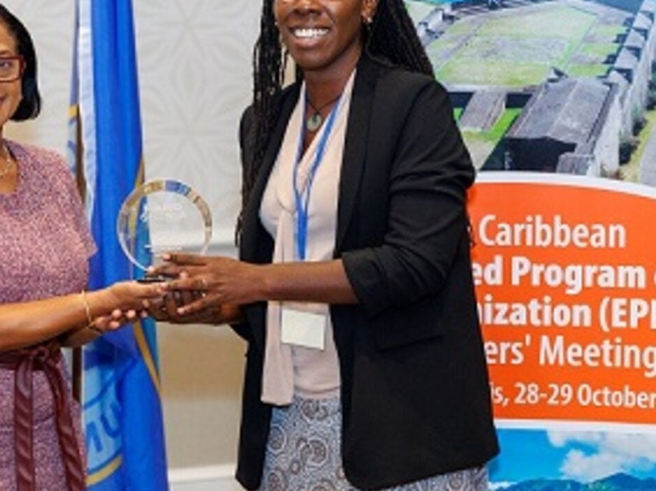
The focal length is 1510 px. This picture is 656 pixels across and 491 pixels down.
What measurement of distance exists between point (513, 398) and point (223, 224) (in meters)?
1.10

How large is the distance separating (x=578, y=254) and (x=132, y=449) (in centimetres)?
117

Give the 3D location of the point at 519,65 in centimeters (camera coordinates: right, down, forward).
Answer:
(45, -43, 357)

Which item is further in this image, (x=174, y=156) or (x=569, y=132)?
(x=174, y=156)

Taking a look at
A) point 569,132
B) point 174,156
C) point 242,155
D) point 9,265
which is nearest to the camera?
point 9,265

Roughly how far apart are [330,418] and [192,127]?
1887 millimetres

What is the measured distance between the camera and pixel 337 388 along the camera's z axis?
2.55m

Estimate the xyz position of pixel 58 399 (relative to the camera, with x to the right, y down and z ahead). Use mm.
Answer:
(-445, 255, 2492)

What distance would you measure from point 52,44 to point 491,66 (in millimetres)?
1230

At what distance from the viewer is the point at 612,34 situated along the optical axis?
356 centimetres

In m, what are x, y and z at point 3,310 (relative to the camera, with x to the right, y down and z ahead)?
(-0.51, 0.10, 2.37)

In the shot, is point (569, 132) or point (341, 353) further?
point (569, 132)

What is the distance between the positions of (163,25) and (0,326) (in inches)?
78.5

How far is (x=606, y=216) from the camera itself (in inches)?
141

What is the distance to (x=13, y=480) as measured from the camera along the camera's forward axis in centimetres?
244

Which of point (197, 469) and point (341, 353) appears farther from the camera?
point (197, 469)

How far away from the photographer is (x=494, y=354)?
3.65 metres

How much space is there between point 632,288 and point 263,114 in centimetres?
122

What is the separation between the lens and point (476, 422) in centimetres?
256

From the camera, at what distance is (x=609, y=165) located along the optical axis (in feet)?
11.8

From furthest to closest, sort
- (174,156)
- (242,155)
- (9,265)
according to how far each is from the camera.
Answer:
(174,156)
(242,155)
(9,265)

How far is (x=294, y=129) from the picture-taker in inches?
105

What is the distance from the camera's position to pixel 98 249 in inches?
120
